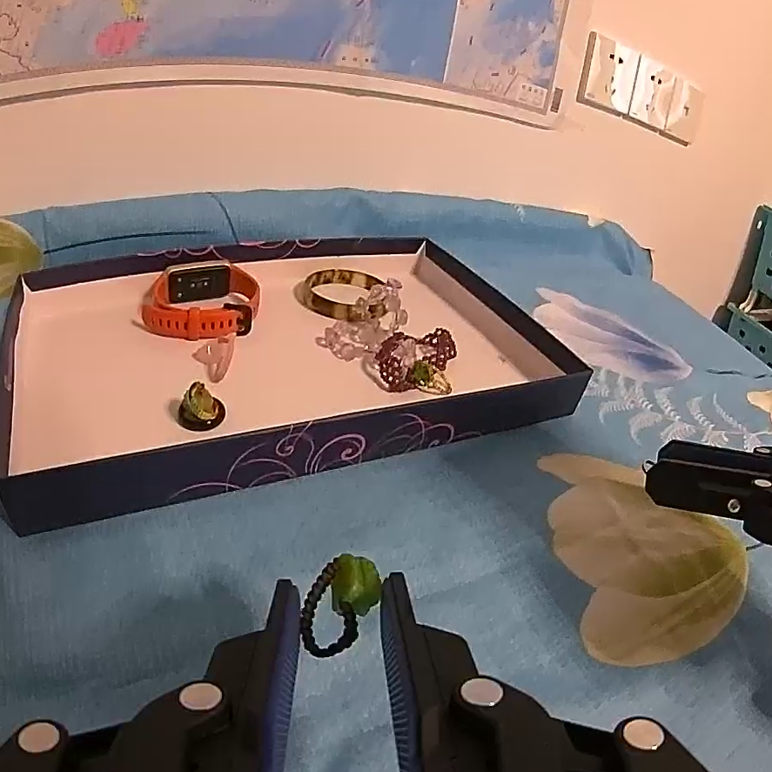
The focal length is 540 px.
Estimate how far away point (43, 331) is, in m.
0.283
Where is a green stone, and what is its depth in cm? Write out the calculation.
Pixel: (354, 575)
Edges: (353, 611), (359, 556)
Size in the image = sqrt((359 - 353)^2 + (611 - 556)^2) = 55 px
Actual size: about 1.4 cm
Depth = focal length * actual size / size in the image = 540 * 1.4 / 55 = 13.7 cm
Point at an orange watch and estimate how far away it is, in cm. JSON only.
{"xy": [165, 316], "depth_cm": 28.4}
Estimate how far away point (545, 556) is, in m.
0.213
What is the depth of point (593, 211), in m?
0.559
